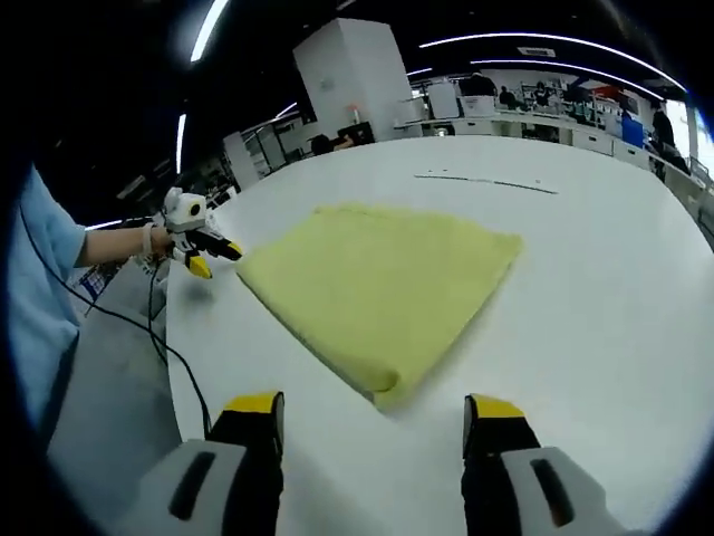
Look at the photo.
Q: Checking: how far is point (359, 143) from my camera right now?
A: roughly 89.5 in
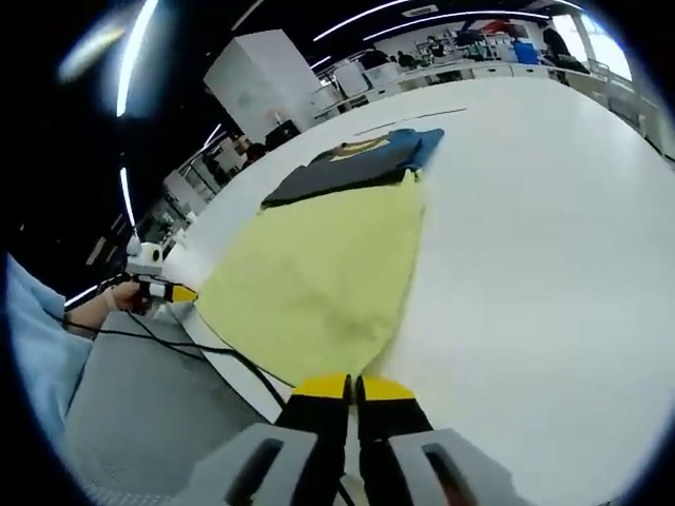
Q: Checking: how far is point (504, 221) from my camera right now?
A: roughly 5.4 in
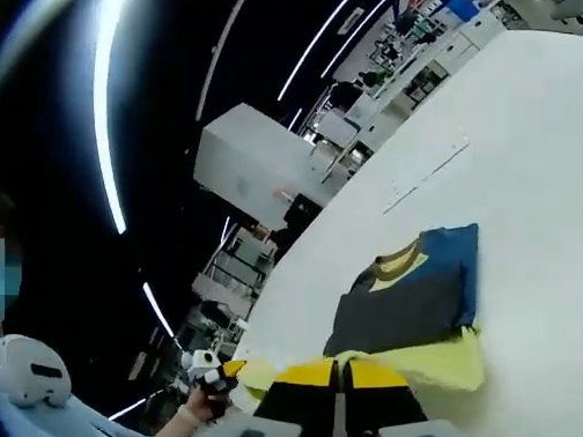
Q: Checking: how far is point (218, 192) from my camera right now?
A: roughly 134.5 in
